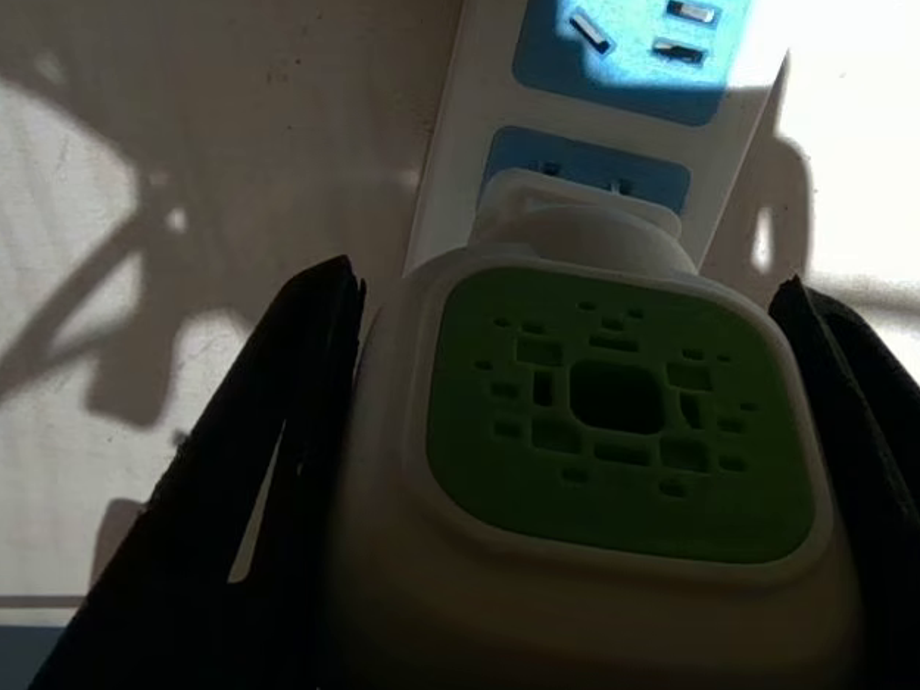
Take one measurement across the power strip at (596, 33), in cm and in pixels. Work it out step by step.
Physical size ≈ 4.8 cm
Opposite edges: (463, 4), (777, 74)
Size in pixels = √((777 - 463)² + (74 - 4)²) = 322 px
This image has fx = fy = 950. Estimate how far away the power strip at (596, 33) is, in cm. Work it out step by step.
Distance = focal length · physical size / size in pixels = 950 · 4.8 / 322 = 14.2 cm
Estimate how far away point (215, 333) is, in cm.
21.6
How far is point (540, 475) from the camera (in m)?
0.082
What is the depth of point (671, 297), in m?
0.100
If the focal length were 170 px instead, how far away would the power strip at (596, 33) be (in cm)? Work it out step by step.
Distance = focal length · physical size / size in pixels = 170 · 4.8 / 322 = 2.5 cm
